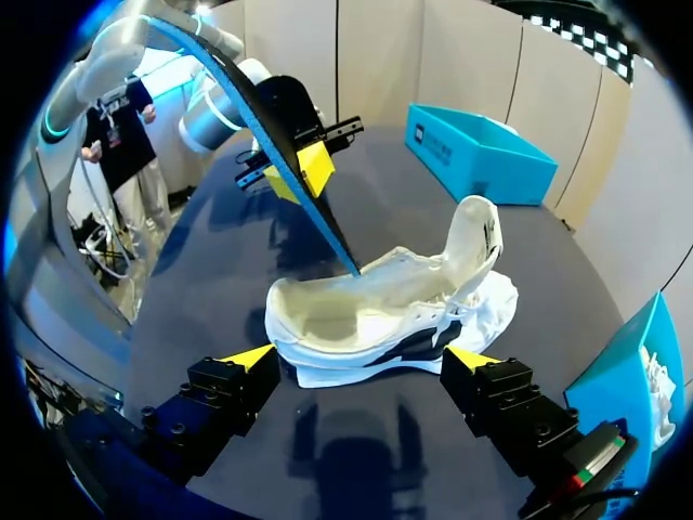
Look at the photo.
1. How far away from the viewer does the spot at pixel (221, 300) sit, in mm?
280 mm
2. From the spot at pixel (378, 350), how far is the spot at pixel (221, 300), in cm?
24.1 cm
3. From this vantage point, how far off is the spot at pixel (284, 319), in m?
0.153 m
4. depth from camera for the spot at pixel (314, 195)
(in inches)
5.3 in
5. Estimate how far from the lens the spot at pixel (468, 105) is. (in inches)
54.2 in
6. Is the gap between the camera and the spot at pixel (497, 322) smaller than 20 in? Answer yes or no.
Yes
